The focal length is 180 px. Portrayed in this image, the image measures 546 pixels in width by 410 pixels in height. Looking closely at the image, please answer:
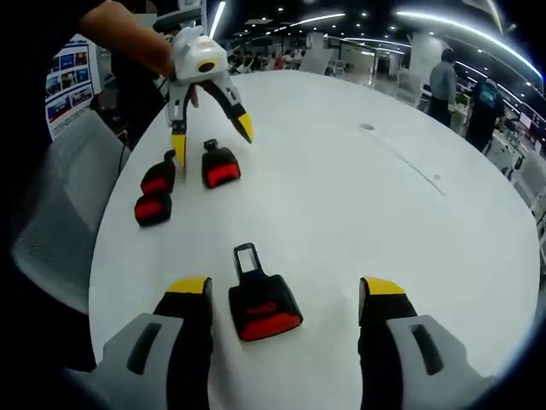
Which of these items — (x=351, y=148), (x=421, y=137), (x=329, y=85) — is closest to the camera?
(x=351, y=148)

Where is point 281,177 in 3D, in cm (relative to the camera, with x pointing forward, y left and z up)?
(25.0, -0.5, 3.5)

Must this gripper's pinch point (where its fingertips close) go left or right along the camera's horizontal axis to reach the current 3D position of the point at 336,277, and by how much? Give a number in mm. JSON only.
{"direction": "right", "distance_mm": 48}

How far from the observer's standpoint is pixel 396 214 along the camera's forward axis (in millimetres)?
193

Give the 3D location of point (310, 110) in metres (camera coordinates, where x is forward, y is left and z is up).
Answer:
(0.468, -0.093, 0.263)

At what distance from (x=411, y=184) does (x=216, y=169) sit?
0.298 meters

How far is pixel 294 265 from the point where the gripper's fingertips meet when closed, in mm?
35

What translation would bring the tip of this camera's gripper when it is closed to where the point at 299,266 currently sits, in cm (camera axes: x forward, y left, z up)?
(3.3, -1.5, 0.3)

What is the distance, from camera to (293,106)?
19.54 inches

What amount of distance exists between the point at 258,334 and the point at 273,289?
36 millimetres

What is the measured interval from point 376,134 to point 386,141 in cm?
3.6

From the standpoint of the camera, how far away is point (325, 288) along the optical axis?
0.461ft

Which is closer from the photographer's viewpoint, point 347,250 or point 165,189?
point 347,250

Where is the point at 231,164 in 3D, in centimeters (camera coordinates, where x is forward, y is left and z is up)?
(23.2, 6.3, 5.1)

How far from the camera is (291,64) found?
3.930 m

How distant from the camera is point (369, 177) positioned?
0.806 ft

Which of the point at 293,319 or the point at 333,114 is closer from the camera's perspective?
the point at 293,319

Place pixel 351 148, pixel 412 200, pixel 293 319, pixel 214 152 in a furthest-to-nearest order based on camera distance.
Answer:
1. pixel 351 148
2. pixel 214 152
3. pixel 412 200
4. pixel 293 319

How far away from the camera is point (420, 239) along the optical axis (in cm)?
16.4

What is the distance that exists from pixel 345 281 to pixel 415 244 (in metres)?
0.101

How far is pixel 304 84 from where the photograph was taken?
78.0 cm

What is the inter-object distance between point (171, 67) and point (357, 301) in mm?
379

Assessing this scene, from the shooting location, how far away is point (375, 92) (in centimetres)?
78.4

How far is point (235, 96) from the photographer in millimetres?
242

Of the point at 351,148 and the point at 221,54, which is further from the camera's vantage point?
the point at 351,148

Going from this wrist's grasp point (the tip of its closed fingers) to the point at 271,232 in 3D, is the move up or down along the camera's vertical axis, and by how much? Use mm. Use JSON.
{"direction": "up", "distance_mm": 30}

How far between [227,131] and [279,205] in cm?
26.6
